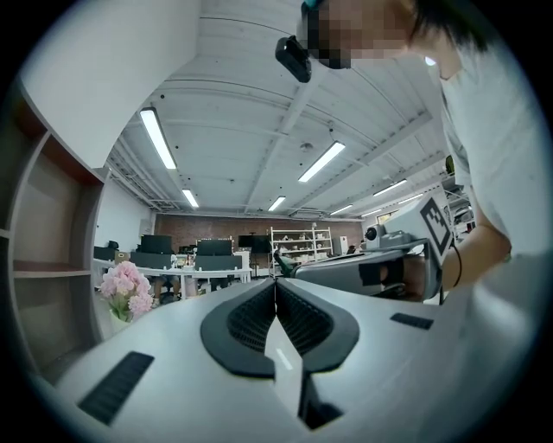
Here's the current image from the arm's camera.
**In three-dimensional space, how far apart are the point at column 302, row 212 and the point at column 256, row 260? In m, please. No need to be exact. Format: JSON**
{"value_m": 2.60}

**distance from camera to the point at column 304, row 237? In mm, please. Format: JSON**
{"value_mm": 5009}

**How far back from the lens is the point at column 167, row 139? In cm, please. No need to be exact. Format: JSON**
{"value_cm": 162}

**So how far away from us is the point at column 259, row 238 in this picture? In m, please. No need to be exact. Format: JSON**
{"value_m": 4.77}

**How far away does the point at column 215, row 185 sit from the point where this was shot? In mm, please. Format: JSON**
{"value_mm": 3302}

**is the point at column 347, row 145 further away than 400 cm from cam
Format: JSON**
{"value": false}

